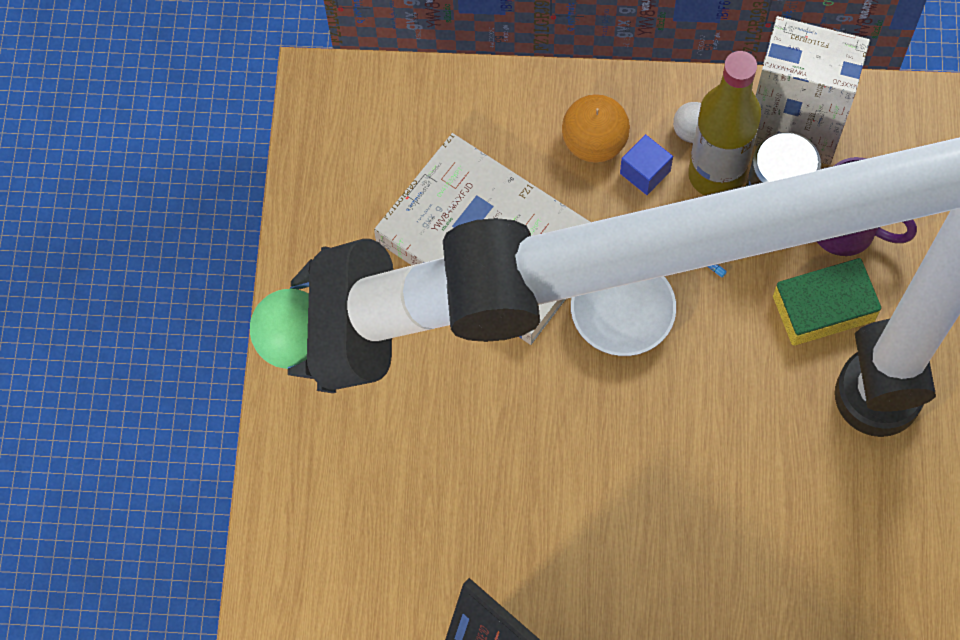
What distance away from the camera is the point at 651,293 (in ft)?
6.231

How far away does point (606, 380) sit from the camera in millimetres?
1875

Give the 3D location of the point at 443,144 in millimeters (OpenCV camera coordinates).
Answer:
(-38, -182, 1940)

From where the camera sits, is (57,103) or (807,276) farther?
(57,103)

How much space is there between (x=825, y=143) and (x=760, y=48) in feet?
2.007

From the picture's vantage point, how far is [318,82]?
200.4cm

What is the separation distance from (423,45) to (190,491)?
27.66 inches

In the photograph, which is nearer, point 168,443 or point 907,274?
point 907,274

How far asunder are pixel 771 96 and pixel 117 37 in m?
1.353

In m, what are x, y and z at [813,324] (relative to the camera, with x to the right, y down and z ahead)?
(0.331, 0.004, 1.854)

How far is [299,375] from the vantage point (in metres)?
1.508

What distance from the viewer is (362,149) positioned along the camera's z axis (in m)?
1.974

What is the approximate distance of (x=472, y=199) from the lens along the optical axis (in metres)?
1.916

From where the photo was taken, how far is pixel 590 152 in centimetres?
192.0

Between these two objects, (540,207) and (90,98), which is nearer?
(540,207)

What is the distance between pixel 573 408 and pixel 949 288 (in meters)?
0.457

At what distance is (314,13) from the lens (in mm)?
2897
